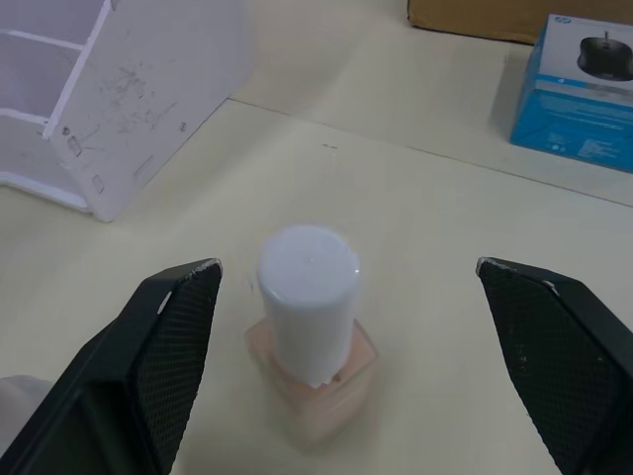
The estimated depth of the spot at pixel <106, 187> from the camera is 0.22 m.
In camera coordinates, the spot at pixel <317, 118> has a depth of 0.30 m.
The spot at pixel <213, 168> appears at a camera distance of 0.26 m.
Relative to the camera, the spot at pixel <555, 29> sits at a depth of 0.27 m.
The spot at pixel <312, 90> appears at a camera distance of 0.32 m.
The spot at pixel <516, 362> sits 0.09 m from the camera.
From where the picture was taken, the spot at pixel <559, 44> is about 0.26 m away.
